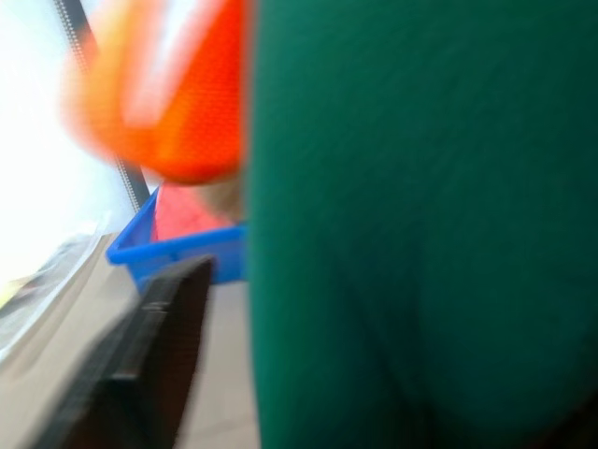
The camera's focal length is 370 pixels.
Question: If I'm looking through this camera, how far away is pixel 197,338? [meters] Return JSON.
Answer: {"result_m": 0.079}

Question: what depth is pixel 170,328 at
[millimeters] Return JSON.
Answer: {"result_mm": 69}

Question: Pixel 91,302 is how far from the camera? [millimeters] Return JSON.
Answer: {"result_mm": 440}

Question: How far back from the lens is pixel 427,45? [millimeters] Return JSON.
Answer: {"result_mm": 55}

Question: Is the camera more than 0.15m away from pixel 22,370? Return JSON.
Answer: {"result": true}

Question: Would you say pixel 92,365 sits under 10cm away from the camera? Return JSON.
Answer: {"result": true}

